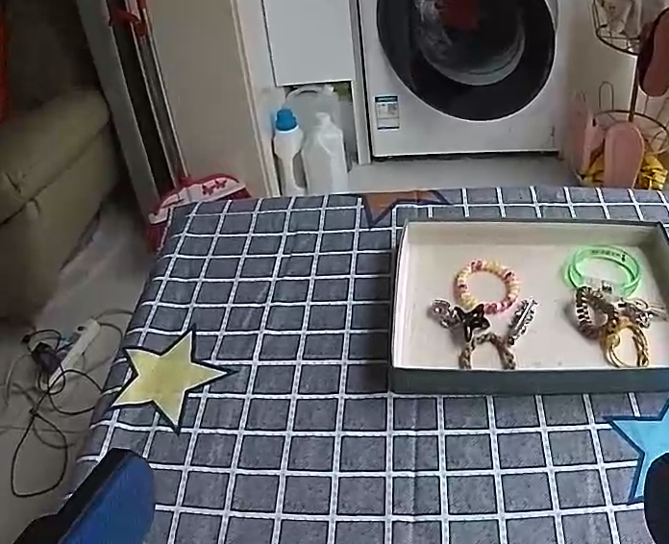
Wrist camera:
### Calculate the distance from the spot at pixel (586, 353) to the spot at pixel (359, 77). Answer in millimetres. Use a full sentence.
The distance from the spot at pixel (586, 353) to the spot at pixel (359, 77) is 1326 millimetres.

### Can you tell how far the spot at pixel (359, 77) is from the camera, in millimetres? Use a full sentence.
Looking through the camera, the spot at pixel (359, 77) is about 1658 millimetres away.

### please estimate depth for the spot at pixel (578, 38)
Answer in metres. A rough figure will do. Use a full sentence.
The distance from the camera to the spot at pixel (578, 38) is 1.47 metres.

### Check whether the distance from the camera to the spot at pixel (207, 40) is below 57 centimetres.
No

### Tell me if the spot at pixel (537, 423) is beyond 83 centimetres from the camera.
No

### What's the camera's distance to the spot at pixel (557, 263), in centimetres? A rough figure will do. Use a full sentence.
From the lens, the spot at pixel (557, 263) is about 60 centimetres away.

